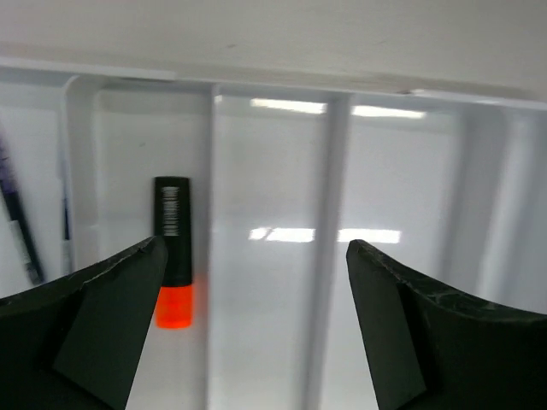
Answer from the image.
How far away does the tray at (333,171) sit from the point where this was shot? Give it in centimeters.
25
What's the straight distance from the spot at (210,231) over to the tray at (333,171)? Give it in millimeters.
100
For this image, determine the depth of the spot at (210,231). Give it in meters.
0.24
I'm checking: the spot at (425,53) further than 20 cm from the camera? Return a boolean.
true
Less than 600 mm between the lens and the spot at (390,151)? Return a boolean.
true
